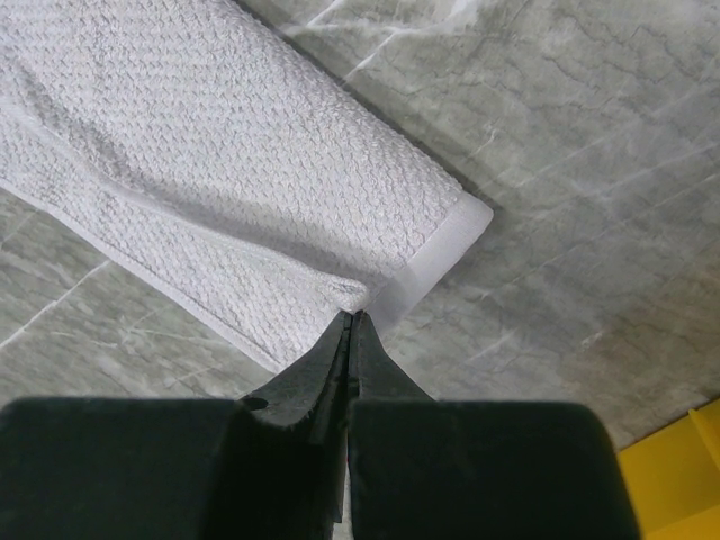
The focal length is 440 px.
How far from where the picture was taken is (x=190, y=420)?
0.033m

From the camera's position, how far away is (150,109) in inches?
6.82

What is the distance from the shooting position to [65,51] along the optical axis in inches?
6.73

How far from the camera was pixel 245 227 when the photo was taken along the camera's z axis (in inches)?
7.28

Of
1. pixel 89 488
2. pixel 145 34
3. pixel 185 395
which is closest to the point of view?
pixel 89 488

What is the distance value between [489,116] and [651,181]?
0.058 m

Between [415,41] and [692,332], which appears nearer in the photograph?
[415,41]

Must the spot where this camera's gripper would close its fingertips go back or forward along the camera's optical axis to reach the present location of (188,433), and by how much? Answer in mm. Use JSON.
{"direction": "back", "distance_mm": 117}

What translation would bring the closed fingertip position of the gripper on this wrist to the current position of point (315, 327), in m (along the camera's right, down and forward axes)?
(-0.019, 0.009, 0.051)

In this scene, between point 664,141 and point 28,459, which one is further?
point 664,141

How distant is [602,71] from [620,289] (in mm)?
79

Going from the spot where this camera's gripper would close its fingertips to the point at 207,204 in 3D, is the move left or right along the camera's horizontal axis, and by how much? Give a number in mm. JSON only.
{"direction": "left", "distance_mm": 62}

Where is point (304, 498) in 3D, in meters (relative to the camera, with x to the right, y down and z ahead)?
(-0.009, 0.032, 0.060)

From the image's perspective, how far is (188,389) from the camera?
0.838ft

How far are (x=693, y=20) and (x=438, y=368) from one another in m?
0.154

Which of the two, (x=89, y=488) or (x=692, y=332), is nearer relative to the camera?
(x=89, y=488)

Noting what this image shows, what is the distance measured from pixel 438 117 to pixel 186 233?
11.9 centimetres

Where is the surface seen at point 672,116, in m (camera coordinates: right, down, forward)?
(0.095, -0.047, 0.137)

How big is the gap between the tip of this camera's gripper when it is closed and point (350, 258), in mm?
36

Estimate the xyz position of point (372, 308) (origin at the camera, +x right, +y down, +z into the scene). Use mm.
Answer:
(2, 17, 179)

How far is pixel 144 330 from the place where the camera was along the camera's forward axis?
9.46 inches

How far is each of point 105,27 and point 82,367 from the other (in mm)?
200

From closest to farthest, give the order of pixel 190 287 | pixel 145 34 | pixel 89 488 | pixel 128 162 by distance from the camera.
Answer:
1. pixel 89 488
2. pixel 145 34
3. pixel 128 162
4. pixel 190 287

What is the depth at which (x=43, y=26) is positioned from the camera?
169mm

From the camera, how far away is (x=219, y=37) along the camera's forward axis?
155mm

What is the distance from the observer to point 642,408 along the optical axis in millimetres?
190

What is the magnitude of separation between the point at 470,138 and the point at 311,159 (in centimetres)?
5.9
